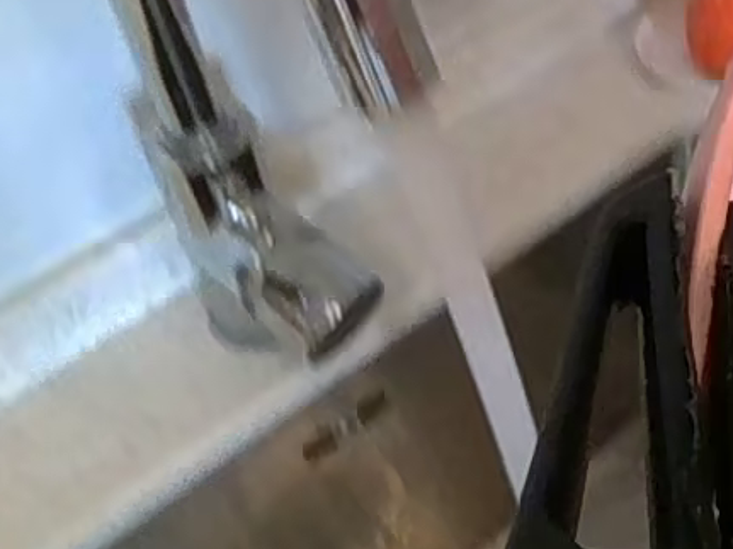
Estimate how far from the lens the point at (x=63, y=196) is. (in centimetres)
52.8
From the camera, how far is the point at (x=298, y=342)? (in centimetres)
46.7
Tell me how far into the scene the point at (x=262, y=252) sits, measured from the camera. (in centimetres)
46.9
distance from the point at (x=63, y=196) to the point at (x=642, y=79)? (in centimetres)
32.4
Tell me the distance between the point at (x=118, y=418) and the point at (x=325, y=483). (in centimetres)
10.6
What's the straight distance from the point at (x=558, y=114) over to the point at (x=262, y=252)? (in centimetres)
23.8
